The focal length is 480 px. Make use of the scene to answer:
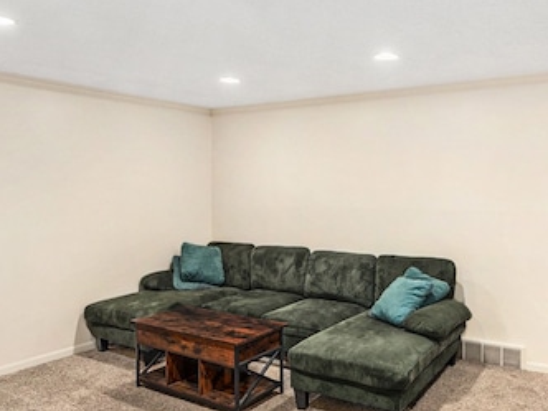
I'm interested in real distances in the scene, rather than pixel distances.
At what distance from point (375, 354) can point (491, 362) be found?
142 centimetres

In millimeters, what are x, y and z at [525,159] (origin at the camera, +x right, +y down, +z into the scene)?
(1992, -364, 3466)

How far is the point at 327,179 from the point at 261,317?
1533mm

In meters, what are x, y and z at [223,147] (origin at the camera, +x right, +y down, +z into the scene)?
(-0.52, -0.67, 5.64)

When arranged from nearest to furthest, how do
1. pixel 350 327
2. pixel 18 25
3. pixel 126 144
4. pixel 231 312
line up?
pixel 18 25 → pixel 350 327 → pixel 231 312 → pixel 126 144

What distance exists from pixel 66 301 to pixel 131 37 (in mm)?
2590

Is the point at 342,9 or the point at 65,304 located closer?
the point at 342,9

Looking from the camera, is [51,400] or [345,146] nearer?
[51,400]

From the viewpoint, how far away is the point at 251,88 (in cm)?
430

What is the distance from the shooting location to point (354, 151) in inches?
177

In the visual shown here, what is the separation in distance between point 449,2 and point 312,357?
2187mm

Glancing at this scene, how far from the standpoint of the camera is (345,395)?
9.62 ft

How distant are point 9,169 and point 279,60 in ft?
7.71

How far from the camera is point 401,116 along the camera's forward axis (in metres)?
4.15

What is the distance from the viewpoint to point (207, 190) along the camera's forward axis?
227 inches

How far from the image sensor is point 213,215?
5.81m

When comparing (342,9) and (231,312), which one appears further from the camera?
(231,312)

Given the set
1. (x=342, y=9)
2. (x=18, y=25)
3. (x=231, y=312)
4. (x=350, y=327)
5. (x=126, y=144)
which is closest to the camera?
(x=342, y=9)

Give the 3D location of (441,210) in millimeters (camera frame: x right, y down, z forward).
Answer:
(1461, 43, 3943)

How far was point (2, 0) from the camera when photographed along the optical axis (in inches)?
96.2

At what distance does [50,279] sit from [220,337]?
1943mm

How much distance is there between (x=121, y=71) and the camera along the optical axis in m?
3.85

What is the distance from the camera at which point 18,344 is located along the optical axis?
4279mm
